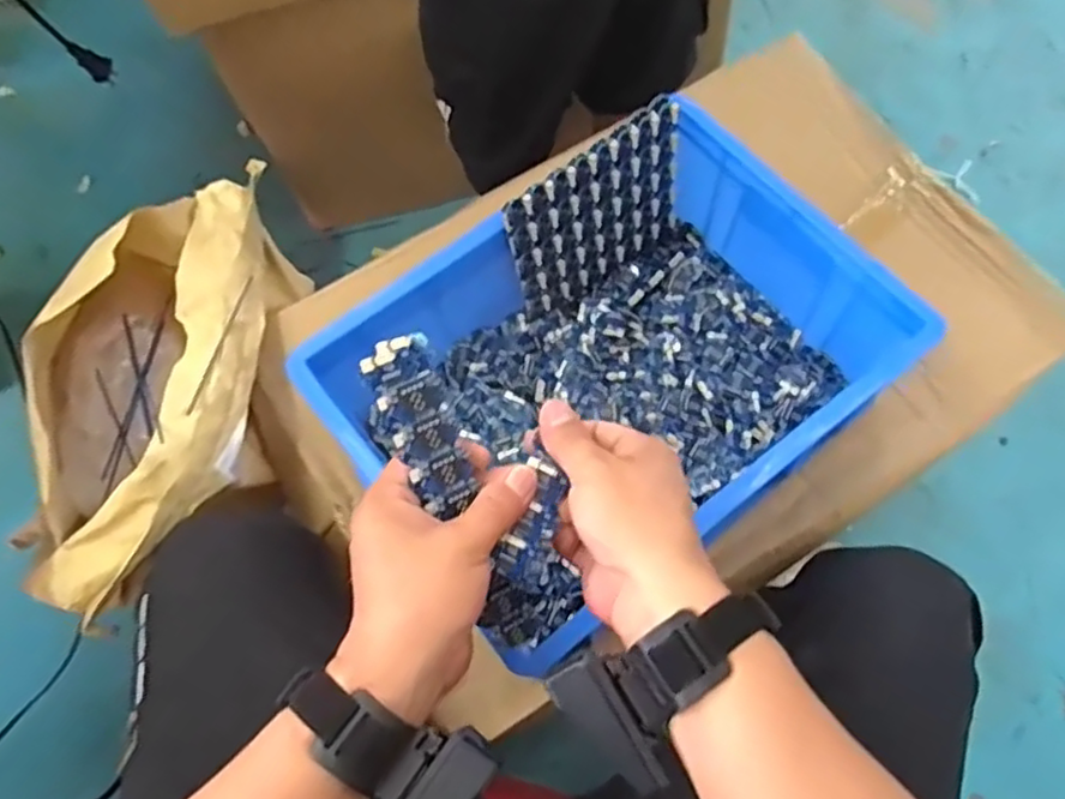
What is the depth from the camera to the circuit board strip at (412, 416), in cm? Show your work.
Edges: (383, 340), (449, 520)
Actual size parallel to the image plane ≈ 10.2 cm
Size in pixels = √((449 - 383)² + (520 - 340)²) = 192 px
Focal length ≈ 770 px
Distance = focal length × actual size / size in pixels = 770 × 10.2 / 192 = 40.9 cm
